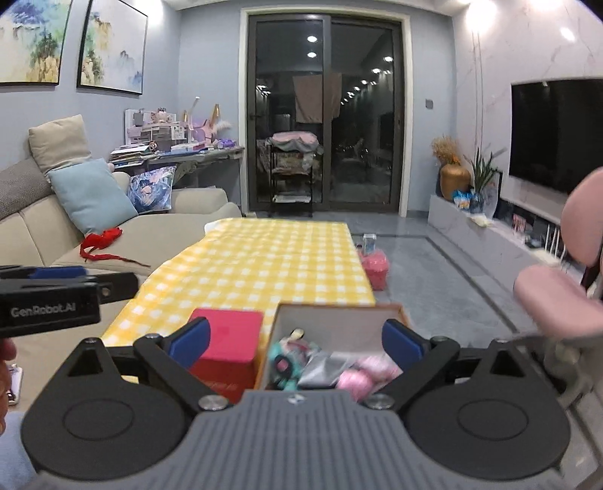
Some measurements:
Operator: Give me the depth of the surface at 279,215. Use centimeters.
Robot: 278.2 cm
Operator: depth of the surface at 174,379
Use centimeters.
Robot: 6.7 cm
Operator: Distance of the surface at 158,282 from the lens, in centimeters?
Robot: 72.3 cm
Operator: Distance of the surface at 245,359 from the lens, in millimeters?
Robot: 334 mm
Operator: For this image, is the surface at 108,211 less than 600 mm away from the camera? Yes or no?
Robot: No
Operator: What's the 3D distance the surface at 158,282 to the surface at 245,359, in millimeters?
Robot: 507 mm
